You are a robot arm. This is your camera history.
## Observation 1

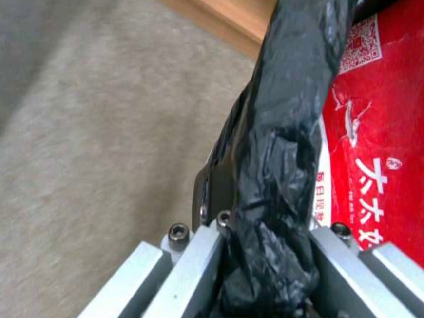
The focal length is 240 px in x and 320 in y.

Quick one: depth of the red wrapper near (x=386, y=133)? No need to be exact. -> 150 mm
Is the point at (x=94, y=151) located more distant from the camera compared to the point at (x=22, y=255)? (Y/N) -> Y
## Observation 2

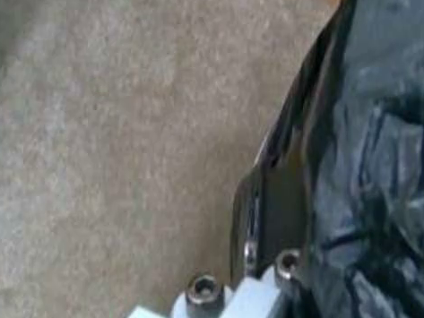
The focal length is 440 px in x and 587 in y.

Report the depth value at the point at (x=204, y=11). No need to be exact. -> 577 mm
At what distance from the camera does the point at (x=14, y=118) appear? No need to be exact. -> 516 mm
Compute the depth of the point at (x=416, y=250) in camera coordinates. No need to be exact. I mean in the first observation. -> 129 mm
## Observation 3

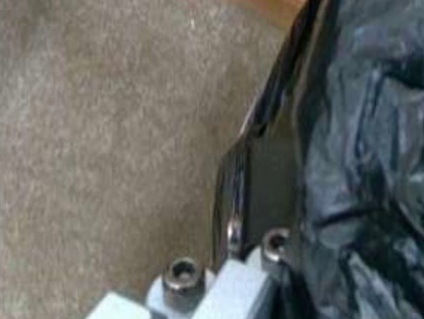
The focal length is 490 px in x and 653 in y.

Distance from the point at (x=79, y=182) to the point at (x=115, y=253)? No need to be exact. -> 65 mm
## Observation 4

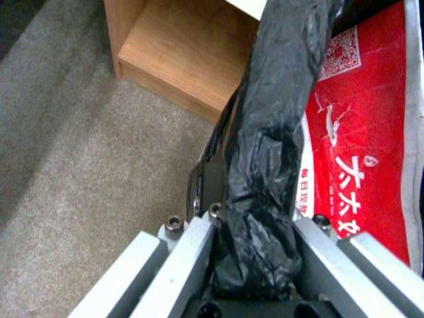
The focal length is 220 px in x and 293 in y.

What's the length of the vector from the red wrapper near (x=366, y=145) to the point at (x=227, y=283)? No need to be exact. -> 135 mm
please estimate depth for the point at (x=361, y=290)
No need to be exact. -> 61 mm
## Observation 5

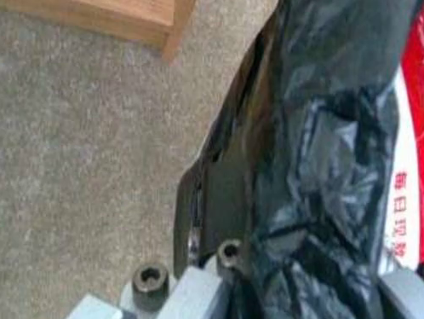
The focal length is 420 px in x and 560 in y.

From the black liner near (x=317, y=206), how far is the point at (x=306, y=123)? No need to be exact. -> 11 mm
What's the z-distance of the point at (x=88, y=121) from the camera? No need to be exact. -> 457 mm
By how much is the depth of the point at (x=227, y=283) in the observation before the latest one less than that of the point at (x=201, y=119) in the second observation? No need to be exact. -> 465 mm
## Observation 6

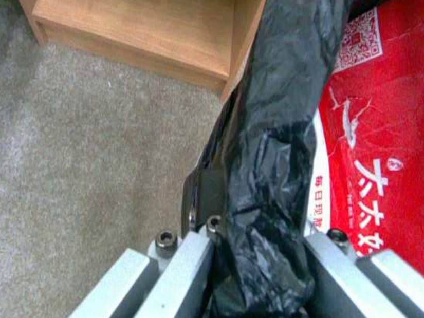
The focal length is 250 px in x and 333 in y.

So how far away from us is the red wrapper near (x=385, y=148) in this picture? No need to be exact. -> 153 mm
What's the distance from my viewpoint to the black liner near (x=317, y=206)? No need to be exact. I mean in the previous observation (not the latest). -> 72 mm
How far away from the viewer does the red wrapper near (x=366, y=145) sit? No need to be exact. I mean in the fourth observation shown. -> 150 mm
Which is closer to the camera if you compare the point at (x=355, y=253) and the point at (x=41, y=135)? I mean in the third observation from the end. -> the point at (x=355, y=253)
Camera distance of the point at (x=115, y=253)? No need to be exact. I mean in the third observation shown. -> 492 mm
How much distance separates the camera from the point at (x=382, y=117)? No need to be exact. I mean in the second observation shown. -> 75 mm
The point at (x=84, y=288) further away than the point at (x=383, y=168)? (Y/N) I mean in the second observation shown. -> Y
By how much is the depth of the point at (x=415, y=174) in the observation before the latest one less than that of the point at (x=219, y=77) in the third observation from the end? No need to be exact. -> 381 mm
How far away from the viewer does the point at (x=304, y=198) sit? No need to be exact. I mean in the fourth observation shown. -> 168 mm
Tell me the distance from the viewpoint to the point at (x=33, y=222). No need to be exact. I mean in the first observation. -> 404 mm
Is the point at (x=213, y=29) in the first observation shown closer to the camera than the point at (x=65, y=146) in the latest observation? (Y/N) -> N
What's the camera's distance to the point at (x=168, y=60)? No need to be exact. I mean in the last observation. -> 493 mm
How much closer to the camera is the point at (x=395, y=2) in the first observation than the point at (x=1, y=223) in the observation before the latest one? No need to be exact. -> 262 mm
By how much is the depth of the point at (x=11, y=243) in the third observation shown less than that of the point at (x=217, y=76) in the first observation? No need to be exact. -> 109 mm
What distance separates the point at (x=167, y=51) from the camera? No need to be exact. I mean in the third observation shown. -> 551 mm
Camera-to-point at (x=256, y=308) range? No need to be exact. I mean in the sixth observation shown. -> 69 mm
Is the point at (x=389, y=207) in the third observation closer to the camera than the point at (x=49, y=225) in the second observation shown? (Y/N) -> Y
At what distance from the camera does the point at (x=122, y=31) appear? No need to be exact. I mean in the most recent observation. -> 477 mm
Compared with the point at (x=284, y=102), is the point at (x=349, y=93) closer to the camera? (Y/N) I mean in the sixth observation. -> N
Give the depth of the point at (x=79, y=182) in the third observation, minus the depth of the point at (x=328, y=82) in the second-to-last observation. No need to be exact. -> 431 mm
